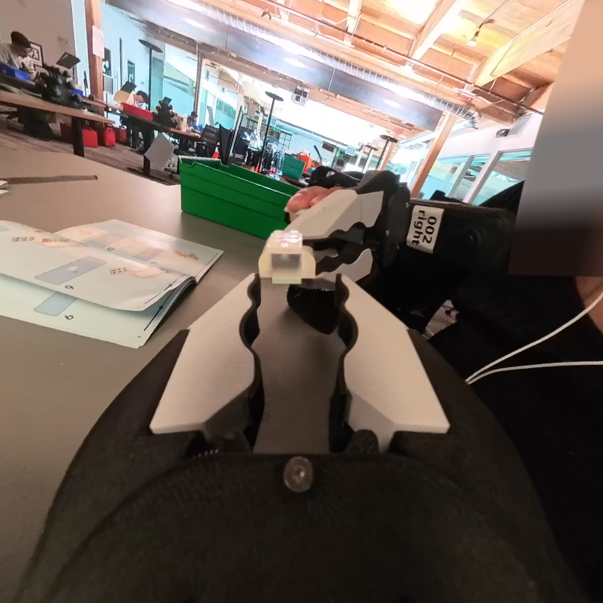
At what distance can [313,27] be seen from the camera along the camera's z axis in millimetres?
4566

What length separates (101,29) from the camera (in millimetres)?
4811

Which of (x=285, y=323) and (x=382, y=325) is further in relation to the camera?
(x=285, y=323)

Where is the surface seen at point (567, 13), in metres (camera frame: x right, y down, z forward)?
(3.072, -3.333, 2.927)

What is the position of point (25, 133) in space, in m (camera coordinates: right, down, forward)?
(-4.226, -2.576, 3.875)

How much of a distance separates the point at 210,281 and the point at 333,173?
21.0cm

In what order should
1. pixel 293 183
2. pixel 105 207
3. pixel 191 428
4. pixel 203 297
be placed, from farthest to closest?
pixel 293 183 → pixel 105 207 → pixel 203 297 → pixel 191 428

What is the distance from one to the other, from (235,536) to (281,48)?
6.896m

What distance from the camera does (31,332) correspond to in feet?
0.613

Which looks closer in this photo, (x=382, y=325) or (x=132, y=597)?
(x=132, y=597)

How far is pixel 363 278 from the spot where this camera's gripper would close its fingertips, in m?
0.082

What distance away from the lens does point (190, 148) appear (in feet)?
14.678

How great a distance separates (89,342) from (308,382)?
7.03 inches

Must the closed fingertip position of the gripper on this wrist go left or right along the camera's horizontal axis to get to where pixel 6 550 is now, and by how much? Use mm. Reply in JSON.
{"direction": "left", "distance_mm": 119}

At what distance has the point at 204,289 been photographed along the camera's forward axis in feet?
1.007

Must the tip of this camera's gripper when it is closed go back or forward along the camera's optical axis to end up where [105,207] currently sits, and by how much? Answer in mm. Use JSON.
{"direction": "forward", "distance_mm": 275}

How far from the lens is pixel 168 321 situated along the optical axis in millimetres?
242

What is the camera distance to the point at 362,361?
0.263 ft

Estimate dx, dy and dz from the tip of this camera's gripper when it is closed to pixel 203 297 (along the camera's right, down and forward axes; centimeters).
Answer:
(-11.4, 1.1, 14.0)

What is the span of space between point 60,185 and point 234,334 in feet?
1.898

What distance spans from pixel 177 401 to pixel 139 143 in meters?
6.464

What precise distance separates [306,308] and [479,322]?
0.186 metres

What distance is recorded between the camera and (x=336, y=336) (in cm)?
31.1

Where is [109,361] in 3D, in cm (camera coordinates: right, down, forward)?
(-14.2, 4.5, 18.6)

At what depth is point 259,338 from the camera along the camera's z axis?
0.264 m

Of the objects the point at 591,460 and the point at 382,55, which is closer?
the point at 591,460

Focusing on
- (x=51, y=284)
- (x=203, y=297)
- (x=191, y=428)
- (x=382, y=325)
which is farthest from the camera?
(x=203, y=297)
